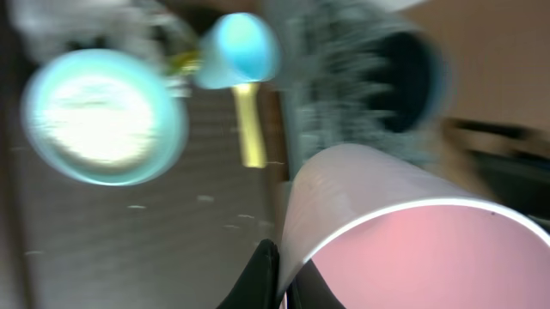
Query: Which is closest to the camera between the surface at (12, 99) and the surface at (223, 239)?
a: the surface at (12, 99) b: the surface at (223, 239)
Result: a
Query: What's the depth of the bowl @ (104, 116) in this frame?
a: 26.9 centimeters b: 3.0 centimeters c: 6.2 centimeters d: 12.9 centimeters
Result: a
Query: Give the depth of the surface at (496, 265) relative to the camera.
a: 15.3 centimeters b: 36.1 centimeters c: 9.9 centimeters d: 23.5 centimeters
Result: c
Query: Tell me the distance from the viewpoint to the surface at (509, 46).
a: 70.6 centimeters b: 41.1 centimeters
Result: a
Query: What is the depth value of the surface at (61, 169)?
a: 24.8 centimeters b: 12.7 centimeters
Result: a
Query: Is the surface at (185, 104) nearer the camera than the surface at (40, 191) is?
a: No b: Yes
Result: a
